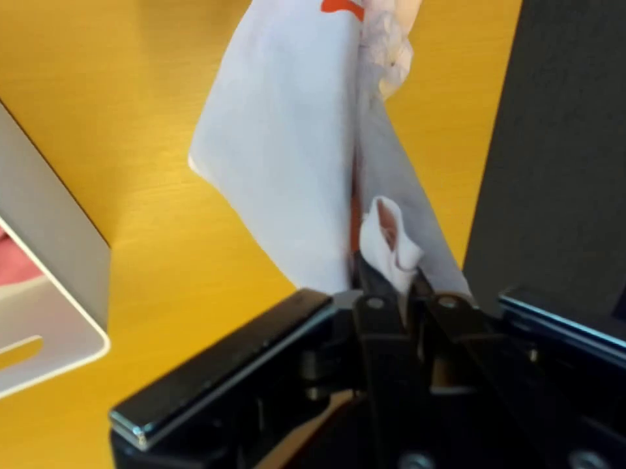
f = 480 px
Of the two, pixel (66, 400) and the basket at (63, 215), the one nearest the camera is the basket at (63, 215).
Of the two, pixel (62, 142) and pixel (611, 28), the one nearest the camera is pixel (62, 142).
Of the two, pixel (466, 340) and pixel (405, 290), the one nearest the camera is pixel (466, 340).
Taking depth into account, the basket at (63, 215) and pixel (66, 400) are fifteen inches apart.
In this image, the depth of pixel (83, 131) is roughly twenty inches.
